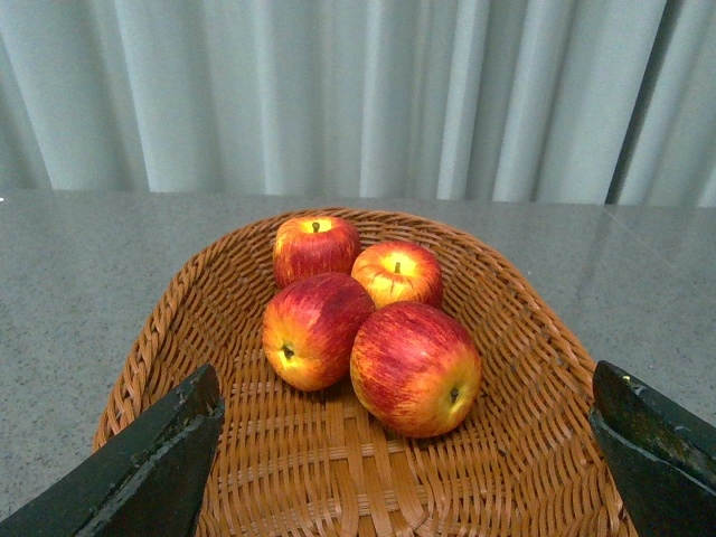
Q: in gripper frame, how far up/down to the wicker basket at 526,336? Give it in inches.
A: down: 3.9 in
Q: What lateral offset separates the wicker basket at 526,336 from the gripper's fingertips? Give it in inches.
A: right: 3.7 in
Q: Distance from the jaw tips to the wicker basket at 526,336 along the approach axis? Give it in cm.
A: 14.1 cm
